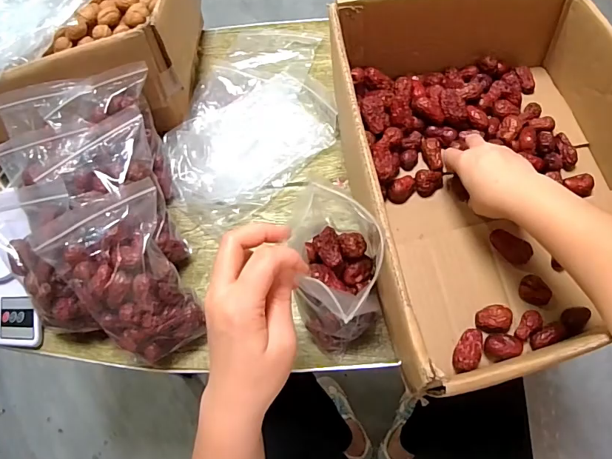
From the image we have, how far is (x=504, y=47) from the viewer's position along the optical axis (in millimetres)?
557

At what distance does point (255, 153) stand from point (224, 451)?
37.5 centimetres

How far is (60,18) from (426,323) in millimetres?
622

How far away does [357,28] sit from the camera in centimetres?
50.4

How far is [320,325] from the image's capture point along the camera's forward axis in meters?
0.451

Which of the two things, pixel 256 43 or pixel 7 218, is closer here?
pixel 7 218

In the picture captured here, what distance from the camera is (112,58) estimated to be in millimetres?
462

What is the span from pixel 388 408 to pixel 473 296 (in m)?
0.730

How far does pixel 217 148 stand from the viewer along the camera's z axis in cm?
58.8

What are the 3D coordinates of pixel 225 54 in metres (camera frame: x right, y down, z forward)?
(-0.136, -0.270, 0.678)

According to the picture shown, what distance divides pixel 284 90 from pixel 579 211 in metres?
0.436

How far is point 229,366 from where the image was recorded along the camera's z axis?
0.298 meters

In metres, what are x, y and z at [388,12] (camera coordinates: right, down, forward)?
(0.091, -0.257, 0.489)

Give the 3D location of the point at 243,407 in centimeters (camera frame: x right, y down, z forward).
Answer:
(-4.8, 12.3, 29.8)

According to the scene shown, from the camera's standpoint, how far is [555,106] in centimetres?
55.5

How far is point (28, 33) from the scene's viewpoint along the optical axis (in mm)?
504

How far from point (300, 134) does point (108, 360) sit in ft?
1.237

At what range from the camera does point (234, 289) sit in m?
0.289

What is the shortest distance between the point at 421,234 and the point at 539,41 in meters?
0.340
